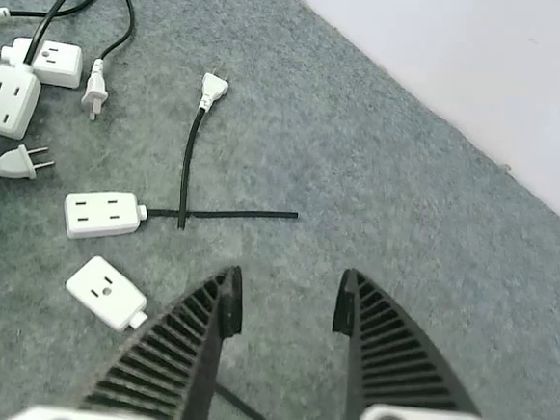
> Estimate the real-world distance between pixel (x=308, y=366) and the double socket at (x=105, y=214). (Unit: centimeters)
19.5 cm.
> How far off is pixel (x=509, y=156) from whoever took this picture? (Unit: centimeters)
50.6 cm.
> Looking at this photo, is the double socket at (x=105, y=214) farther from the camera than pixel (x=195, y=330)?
Yes.
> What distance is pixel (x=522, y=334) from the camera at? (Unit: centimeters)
44.6 cm.
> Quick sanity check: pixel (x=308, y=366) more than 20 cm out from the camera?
Yes.
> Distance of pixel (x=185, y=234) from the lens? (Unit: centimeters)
35.3 cm.
